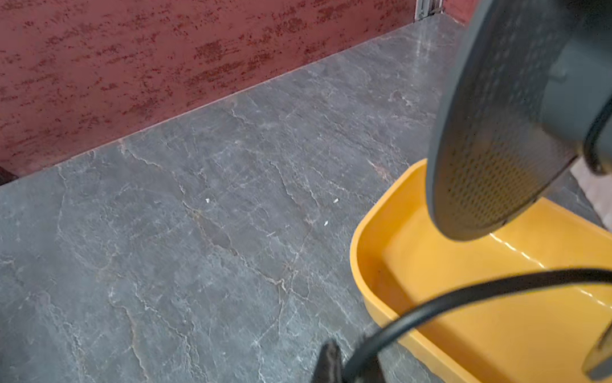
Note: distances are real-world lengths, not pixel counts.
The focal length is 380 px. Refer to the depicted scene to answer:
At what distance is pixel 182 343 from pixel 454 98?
0.33m

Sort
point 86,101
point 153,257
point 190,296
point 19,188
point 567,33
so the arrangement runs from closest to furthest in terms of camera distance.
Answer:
point 567,33 < point 190,296 < point 153,257 < point 19,188 < point 86,101

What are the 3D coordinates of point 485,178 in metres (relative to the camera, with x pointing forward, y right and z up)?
(0.140, 0.068, 0.005)

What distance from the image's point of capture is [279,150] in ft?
1.58

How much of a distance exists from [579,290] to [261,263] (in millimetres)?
290

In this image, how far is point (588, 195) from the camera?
0.38m

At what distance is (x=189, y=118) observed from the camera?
0.54m

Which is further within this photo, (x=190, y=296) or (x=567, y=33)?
(x=190, y=296)

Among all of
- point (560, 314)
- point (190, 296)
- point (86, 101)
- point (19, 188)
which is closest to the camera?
point (560, 314)

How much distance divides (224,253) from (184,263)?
0.129 feet

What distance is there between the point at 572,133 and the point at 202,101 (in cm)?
56.8

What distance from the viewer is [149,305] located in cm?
38.2

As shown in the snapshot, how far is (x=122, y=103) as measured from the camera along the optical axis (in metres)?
0.56

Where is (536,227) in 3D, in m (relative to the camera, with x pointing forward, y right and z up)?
(0.333, 0.207, -0.029)

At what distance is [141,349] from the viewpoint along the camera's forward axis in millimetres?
359

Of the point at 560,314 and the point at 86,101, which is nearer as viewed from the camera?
the point at 560,314

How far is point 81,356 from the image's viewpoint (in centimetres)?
36.2

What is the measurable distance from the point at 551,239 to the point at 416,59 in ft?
1.10

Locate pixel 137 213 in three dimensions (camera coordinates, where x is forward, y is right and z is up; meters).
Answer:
(0.447, -0.183, -0.019)

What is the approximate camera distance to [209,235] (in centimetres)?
42.0

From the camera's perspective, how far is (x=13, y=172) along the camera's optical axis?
56.1 cm

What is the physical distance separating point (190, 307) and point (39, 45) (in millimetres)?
349
